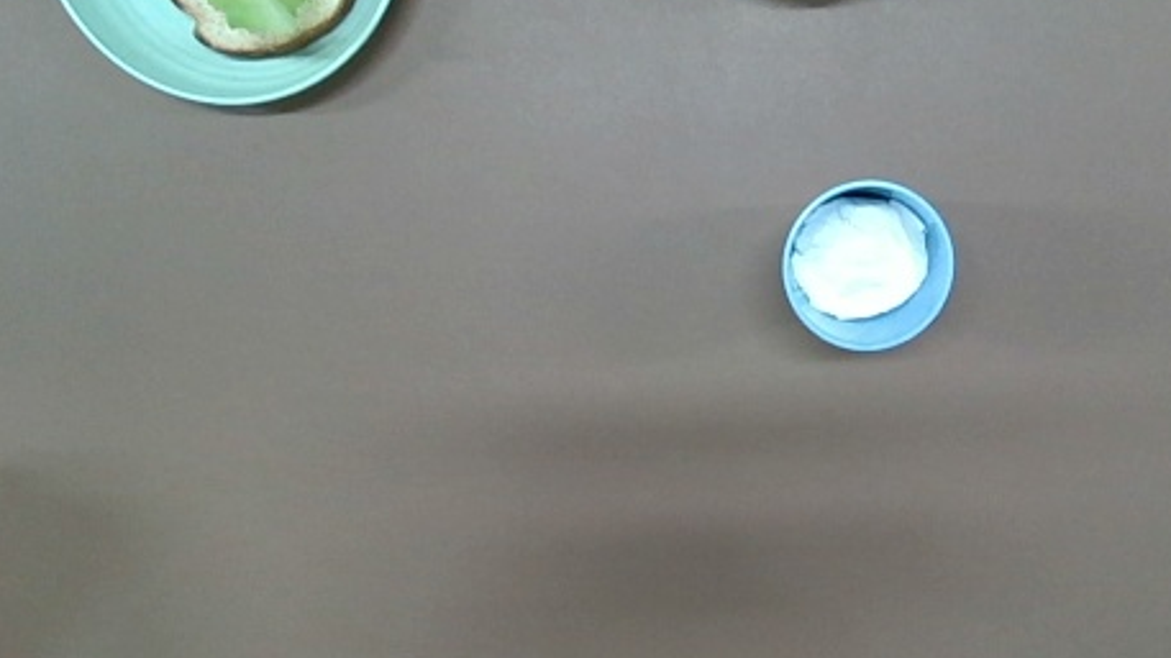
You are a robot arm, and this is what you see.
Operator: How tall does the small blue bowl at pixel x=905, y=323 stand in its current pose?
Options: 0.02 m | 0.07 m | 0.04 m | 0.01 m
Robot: 0.04 m
